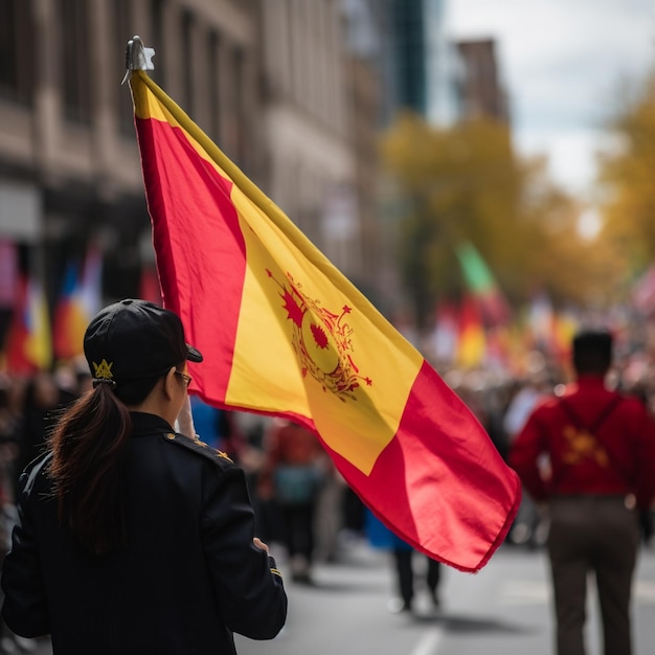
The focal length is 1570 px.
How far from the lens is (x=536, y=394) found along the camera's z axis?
19.0 metres

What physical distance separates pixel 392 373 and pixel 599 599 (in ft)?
10.3

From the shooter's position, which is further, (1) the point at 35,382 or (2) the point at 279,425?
(2) the point at 279,425

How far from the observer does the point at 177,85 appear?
36.6m

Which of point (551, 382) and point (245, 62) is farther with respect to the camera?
point (245, 62)

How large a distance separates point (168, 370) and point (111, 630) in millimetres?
623

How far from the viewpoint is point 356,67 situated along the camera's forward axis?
70062 mm

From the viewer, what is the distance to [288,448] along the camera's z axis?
1435cm

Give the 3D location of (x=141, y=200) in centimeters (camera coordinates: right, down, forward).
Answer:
(-387, -265, 3259)

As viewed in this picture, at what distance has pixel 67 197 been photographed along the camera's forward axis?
28.2 m

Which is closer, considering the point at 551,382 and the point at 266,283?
the point at 266,283

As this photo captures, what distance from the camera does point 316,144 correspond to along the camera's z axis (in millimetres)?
56812

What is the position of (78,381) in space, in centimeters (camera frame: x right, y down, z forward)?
(-184, 40, 1158)

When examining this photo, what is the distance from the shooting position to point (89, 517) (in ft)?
11.7

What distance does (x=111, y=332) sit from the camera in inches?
146

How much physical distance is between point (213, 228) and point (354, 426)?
0.86 meters

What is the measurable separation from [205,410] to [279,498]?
5.38ft

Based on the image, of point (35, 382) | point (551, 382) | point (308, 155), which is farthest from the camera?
point (308, 155)

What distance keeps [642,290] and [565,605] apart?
5305 cm

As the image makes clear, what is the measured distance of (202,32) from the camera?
39.8m

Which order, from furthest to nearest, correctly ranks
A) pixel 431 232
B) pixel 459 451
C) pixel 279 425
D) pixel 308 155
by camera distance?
pixel 431 232 → pixel 308 155 → pixel 279 425 → pixel 459 451

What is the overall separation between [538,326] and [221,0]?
1295 centimetres

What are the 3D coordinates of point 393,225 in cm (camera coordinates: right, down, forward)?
(323, -496, 7619)
